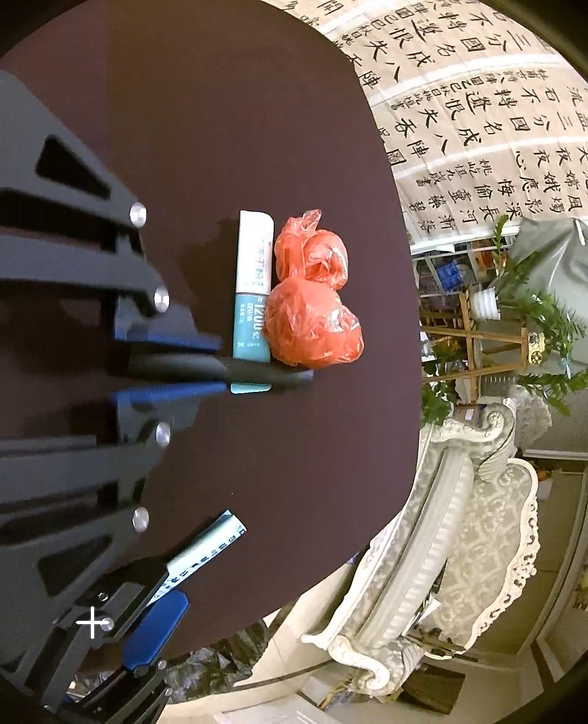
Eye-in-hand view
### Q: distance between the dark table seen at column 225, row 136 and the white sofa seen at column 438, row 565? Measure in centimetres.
around 177.0cm

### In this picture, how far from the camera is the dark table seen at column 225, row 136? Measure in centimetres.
around 12.7cm

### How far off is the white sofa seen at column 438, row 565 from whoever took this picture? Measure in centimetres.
around 103.9cm

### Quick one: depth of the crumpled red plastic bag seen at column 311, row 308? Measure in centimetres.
around 11.8cm

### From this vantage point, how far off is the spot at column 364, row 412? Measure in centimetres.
around 21.5cm

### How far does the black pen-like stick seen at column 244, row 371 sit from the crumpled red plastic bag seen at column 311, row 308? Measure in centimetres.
around 4.3cm

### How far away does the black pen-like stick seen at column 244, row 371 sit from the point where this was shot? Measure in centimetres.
around 13.0cm

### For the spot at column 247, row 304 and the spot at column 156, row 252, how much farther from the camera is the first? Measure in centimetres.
around 2.4cm

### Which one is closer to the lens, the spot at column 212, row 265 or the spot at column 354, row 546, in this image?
the spot at column 212, row 265

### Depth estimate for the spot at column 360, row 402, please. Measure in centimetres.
around 21.0cm

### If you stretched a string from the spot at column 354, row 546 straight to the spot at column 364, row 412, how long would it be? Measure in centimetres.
around 13.5cm

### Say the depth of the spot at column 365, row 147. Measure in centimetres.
around 23.4cm

